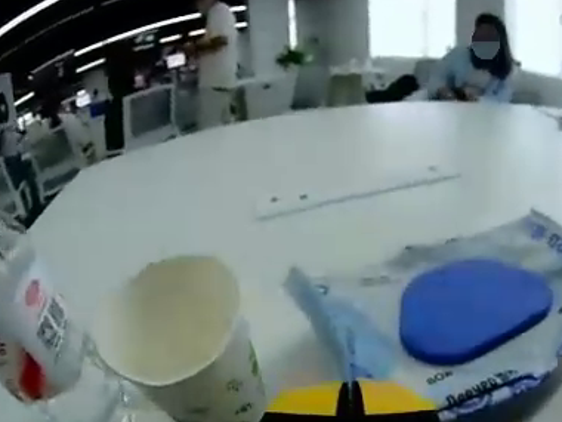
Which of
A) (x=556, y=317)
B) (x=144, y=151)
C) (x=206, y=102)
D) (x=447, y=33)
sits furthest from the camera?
(x=447, y=33)

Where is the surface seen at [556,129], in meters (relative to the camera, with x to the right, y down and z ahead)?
(0.813, -0.287, 0.660)

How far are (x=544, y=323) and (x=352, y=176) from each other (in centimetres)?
31.2

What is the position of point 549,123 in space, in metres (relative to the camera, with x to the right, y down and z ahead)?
(0.845, -0.325, 0.718)

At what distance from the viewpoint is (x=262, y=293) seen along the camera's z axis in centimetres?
23.5

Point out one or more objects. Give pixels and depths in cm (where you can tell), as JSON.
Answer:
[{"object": "clear bottle", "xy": [21, 327]}, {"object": "person", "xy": [487, 54], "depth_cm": 129.0}, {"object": "paper cup", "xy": [188, 345]}, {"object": "clear plastic bag", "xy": [509, 261]}, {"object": "white table", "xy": [280, 165], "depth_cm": 49.4}, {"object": "white strip", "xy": [354, 191], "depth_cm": 37.2}]

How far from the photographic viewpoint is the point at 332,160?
18.88 inches

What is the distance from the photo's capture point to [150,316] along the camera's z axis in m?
0.13

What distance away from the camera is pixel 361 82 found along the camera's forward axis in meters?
2.72

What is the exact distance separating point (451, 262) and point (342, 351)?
0.368 ft

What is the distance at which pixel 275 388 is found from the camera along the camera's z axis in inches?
6.26

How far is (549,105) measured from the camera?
164.7 cm

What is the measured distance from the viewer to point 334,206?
346mm

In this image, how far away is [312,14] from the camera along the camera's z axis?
521.8cm

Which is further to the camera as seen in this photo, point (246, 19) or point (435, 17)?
point (246, 19)

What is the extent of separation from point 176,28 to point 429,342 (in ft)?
19.14

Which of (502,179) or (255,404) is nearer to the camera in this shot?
(255,404)

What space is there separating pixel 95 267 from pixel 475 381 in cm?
36.6
